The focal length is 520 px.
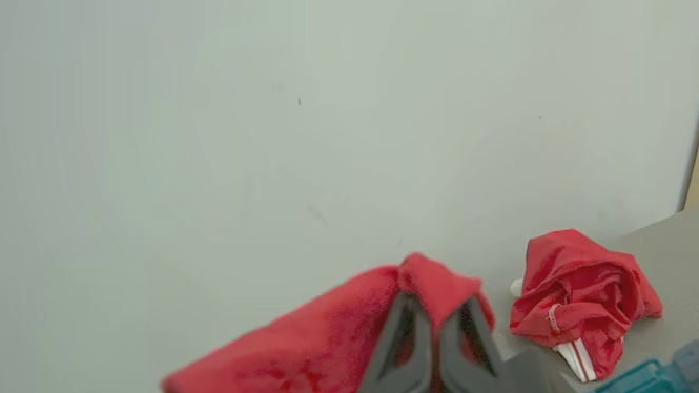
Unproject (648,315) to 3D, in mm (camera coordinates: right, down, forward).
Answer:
(368, 145, 578)

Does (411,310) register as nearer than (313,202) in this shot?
Yes

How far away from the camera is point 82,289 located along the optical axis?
625 millimetres

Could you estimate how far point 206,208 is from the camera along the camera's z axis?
0.693m

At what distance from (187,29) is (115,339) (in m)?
0.383

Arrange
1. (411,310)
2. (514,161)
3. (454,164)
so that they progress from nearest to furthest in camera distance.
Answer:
(411,310), (454,164), (514,161)

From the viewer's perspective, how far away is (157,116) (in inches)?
25.21

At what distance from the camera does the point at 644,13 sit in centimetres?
120.1

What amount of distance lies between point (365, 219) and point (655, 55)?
97.1 centimetres

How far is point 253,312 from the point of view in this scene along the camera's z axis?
759 mm

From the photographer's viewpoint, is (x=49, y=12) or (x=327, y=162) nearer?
(x=49, y=12)

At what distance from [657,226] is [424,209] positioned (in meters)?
0.439

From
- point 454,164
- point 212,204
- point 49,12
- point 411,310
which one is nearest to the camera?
point 411,310

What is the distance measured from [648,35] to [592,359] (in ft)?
3.458

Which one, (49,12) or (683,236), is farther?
(683,236)

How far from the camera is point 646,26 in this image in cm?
122.0

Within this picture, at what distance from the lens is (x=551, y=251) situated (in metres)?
0.583

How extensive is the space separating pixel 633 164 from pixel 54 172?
1322 mm

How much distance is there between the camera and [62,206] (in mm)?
600

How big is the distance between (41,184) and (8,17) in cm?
16.3

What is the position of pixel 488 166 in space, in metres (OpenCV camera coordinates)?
(0.271, -0.059, 0.990)

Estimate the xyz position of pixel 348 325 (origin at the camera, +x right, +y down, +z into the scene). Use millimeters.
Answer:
(0, 25, 98)

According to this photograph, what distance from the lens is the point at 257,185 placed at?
727 mm
